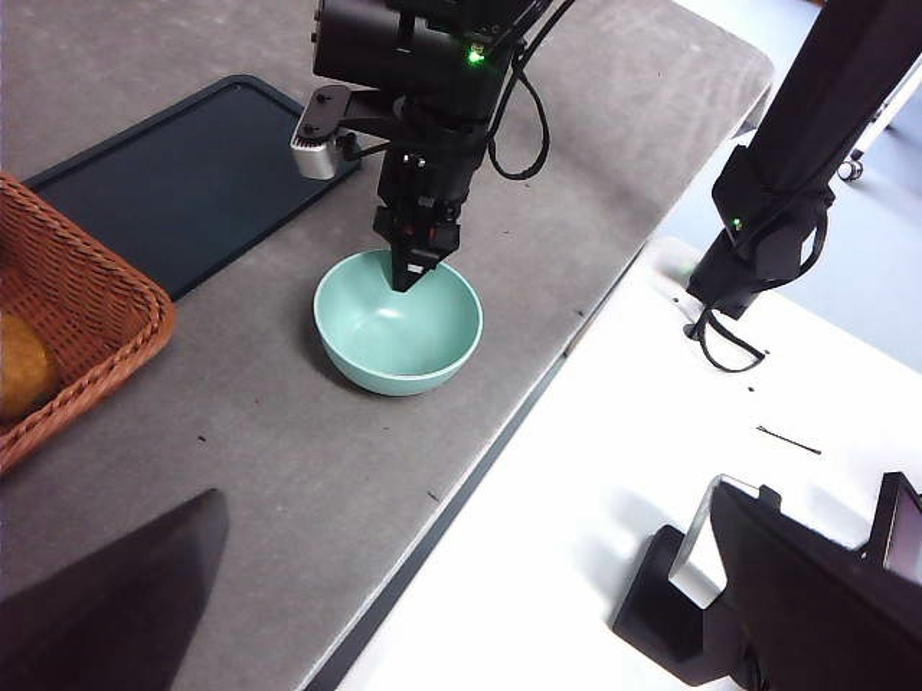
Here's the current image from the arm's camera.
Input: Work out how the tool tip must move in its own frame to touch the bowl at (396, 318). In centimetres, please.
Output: Shift 6.1 cm left, 8.9 cm down and 38.6 cm forward.
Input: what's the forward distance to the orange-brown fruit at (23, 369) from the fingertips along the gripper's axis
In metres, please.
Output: Approx. 0.249 m.
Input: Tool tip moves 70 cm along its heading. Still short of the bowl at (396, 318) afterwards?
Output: No.
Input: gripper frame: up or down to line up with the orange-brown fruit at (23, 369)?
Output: Move down.
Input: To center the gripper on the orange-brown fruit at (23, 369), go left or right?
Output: Easy: left.
